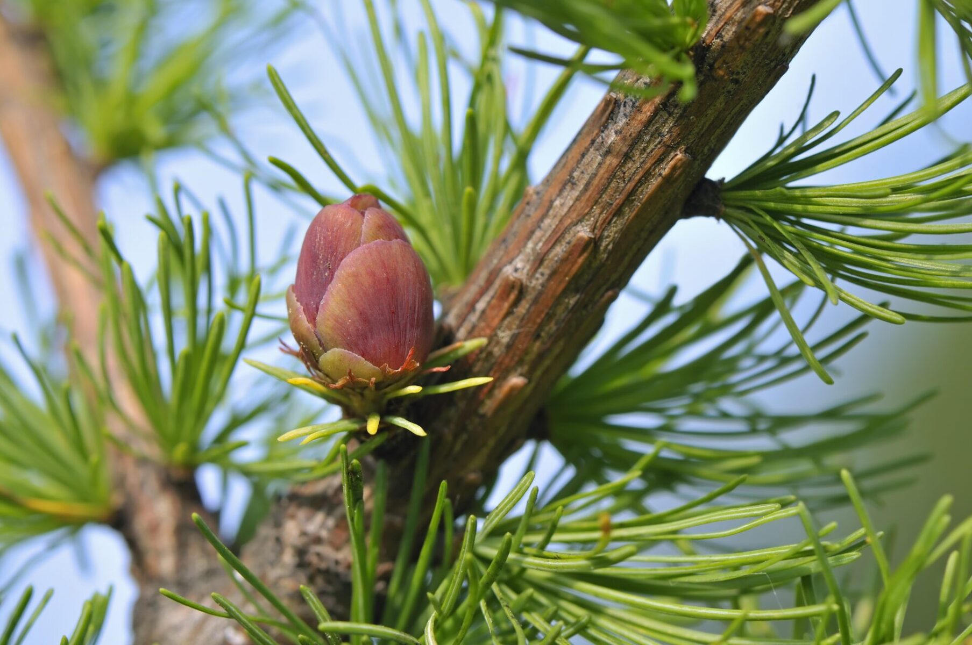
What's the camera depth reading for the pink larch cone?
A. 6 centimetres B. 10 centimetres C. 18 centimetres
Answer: B
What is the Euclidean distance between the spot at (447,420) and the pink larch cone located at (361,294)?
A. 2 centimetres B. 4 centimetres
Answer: A
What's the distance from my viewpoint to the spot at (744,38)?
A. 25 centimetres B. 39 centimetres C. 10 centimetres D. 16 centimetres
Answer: C
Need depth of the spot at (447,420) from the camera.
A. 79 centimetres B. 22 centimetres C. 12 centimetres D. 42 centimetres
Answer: C
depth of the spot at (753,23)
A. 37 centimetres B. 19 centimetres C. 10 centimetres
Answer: C
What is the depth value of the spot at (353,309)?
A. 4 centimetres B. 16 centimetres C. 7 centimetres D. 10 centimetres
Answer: D
